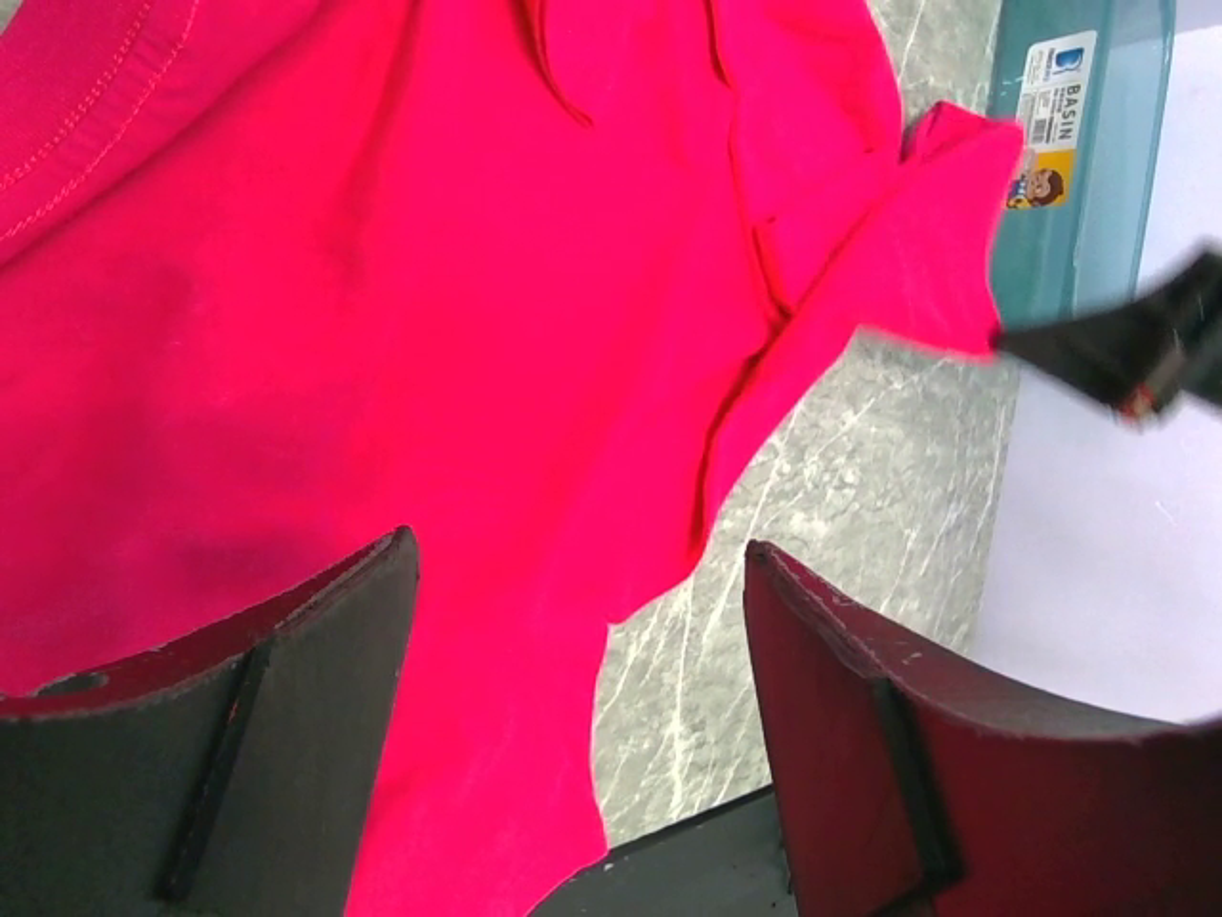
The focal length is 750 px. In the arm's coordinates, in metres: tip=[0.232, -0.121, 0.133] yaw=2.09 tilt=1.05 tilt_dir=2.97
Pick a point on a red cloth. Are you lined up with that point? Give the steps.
Red cloth: at (382, 325)
Where the gripper would land if it went straight down: (302, 479)
Error right in the picture ≈ 0.028 m
Error up in the picture ≈ 0.047 m
Picture right, in the arm's axes = (cos(yaw), sin(yaw)) = (cos(2.09), sin(2.09)) = (-0.496, 0.868)
Picture up, in the arm's axes = (-sin(yaw), cos(yaw)) = (-0.868, -0.496)
Move = error right × picture right + error up × picture up = 0.028 × (-0.496, 0.868) + 0.047 × (-0.868, -0.496) = (-0.055, 0.001) m
Goal = tip + move = (0.232, -0.121) + (-0.055, 0.001) = (0.177, -0.120) m
Length of the move = √((-0.055)² + 0.001²) = 0.055 m
Lined up (within 0.02 m)? 0.055 ≥ 0.02, so no
